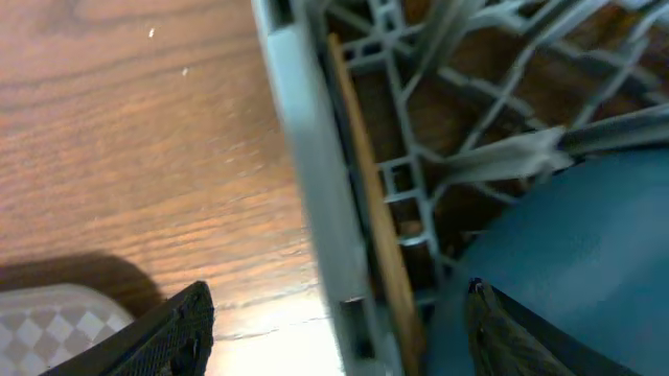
Could you estimate how far the spot at pixel (490, 214) is from the camera, in cm? Roughly is fine.
Answer:
17 cm
What's the distance from my viewpoint to the spot at pixel (549, 88), in cm? Roughly is fine.
Answer:
17 cm
Has the spot at pixel (419, 20) got more than 10 cm of space between it and the camera?
Answer:
yes
Say the depth of the spot at pixel (190, 135). Give it in cm. Roughly is fine.
Answer:
19 cm
Can you measure the spot at pixel (616, 69) to the spot at pixel (537, 26), in cm? Roughly is fine.
Answer:
4 cm
What distance is the spot at pixel (537, 26) from the camera at, in cm? Roughly is fine.
Answer:
17 cm
Roughly how far is the spot at pixel (163, 46) from the spot at pixel (190, 135) in the actual scene, in cm? Roughly is fine.
Answer:
5 cm
